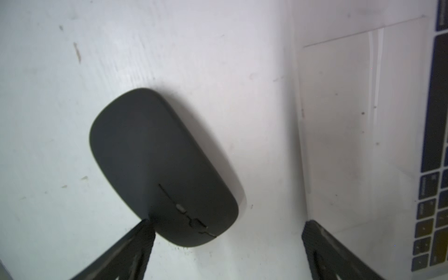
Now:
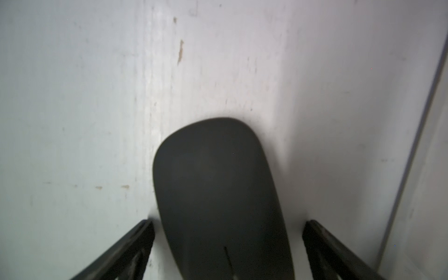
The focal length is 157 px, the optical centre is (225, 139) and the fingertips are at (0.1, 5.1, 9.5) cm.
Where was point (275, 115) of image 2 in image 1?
[175, 75]
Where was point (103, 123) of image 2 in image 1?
[45, 133]
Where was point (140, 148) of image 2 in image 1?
[82, 142]
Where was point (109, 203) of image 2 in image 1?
[78, 196]
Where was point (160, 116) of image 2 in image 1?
[85, 111]
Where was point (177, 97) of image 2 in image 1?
[92, 90]
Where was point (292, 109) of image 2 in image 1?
[185, 67]
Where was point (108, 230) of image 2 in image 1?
[87, 218]
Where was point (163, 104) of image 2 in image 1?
[83, 100]
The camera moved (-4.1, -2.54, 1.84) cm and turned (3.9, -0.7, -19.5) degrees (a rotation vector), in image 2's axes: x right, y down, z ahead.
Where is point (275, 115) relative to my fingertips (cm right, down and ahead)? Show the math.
Same point in image 1: (175, 75)
Lens distortion: small
Without the rotation = (175, 75) rotated by (-3.9, 0.7, 19.5) degrees = (200, 75)
Shift in x = 200 - 275 = -75 px
Pixels from centre = 200 - 225 = -25 px
Depth = (focal length · move right - pixels from centre · move ahead) / shift = (157 · (-4.1) - (-25) · 1.84) / (-75) = (-643.7 - (-46)) / (-75) = -597.7 / (-75) = 8.0 cm
Right of the camera = (x - centre x) · depth / focal length = (275 - 225) · 8.0 / 157 = 2.5 cm
Down from the camera = (y - centre y) · depth / focal length = (115 - 139) · 8.0 / 157 = -1.2 cm
Offset = (right, down, depth) - fingertips = (2.5, -1.2, 8.0) - (0.1, 5.1, 9.5) = (2.4, -6.3, -1.5) cm
Between the fingers? no
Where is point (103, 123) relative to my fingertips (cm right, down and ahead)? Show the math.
Same point in image 1: (45, 133)
Lens distortion: small
Without the rotation = (45, 133) rotated by (-3.9, 0.7, 19.5) degrees = (62, 86)
Shift in x = 62 - 103 = -41 px
Pixels from centre = 62 - 225 = -163 px
Depth = (focal length · move right - pixels from centre · move ahead) / shift = (157 · (-4.1) - (-163) · 1.84) / (-41) = (-643.7 - (-299.92)) / (-41) = -343.78 / (-41) = 8.4 cm
Right of the camera = (x - centre x) · depth / focal length = (103 - 225) · 8.4 / 157 = -6.5 cm
Down from the camera = (y - centre y) · depth / focal length = (123 - 139) · 8.4 / 157 = -0.9 cm
Offset = (right, down, depth) - fingertips = (-6.5, -0.9, 8.4) - (0.1, 5.1, 9.5) = (-6.6, -6.0, -1.1) cm
Between the fingers? no
